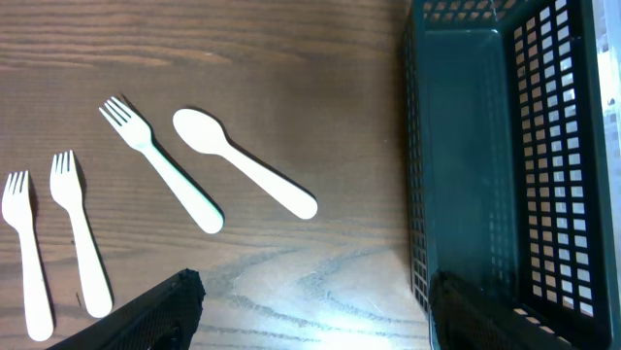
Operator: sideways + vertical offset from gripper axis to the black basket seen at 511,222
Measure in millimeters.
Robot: Right 189 millimeters, down 98 millimeters.
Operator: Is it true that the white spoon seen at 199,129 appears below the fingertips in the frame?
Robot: No.
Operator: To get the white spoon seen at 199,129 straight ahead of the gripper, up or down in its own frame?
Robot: Down.
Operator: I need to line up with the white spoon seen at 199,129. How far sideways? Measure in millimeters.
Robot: Left 109 millimeters.
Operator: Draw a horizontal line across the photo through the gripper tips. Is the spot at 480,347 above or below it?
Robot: Below.
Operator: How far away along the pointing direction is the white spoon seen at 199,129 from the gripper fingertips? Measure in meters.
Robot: 0.220 meters.
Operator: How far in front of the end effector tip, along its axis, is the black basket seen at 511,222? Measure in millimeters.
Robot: 177 millimeters.
